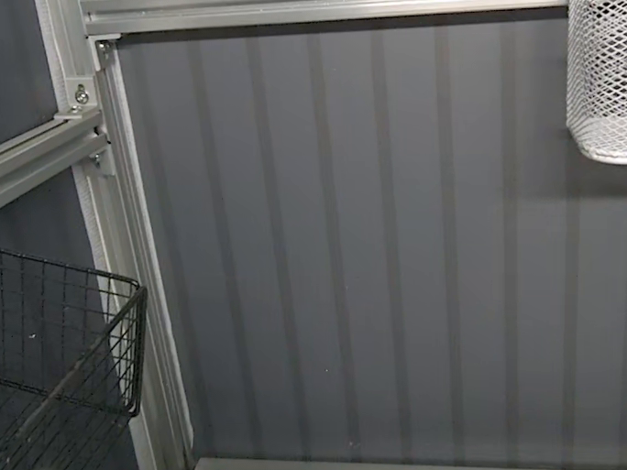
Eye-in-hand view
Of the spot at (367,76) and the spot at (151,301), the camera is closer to the spot at (367,76).
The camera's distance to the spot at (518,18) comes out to 49 centimetres.
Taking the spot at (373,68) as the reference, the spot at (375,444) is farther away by 18 centimetres.
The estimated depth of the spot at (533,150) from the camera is 53 centimetres.
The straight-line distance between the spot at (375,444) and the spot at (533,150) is 36 centimetres.
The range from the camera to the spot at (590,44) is 38 centimetres.
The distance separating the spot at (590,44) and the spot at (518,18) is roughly 12 centimetres.
